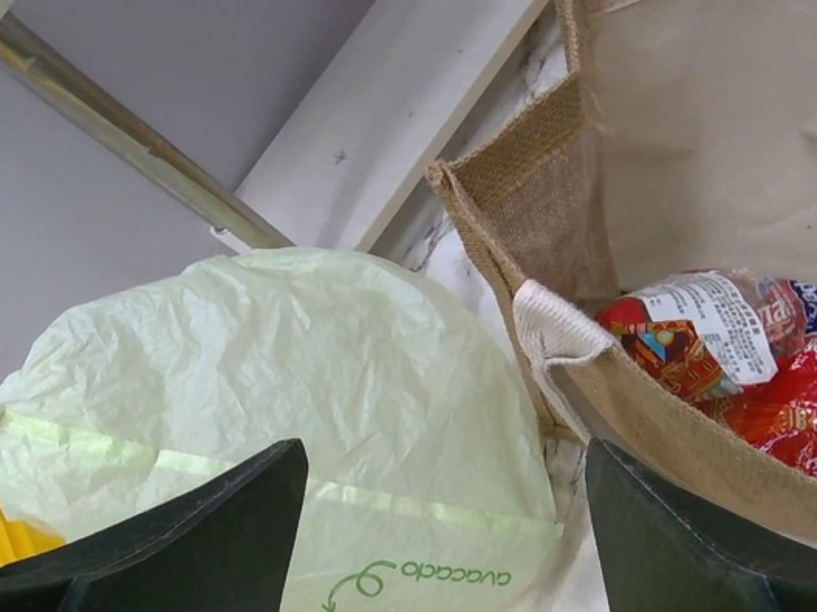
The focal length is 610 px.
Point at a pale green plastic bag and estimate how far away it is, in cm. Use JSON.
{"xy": [161, 382], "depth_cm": 30.8}
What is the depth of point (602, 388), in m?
0.197
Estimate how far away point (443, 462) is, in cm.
35.6
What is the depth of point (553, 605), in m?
0.411
